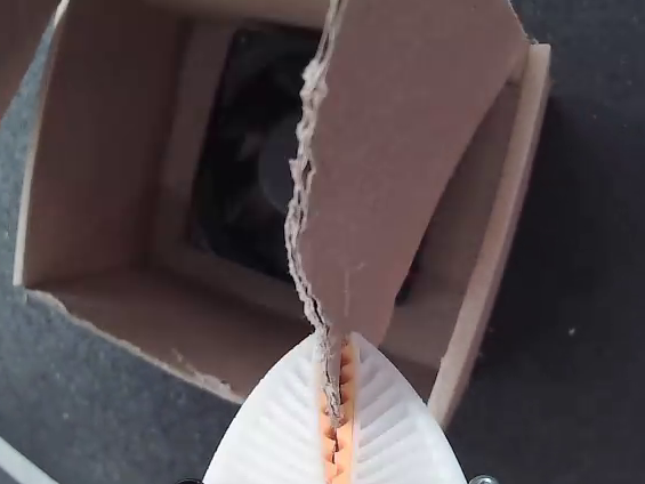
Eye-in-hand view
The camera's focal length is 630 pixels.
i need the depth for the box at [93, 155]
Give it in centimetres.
About 25.4 centimetres.
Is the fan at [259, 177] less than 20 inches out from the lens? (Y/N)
Y
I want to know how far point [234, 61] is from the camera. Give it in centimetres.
27.4 centimetres from the camera.
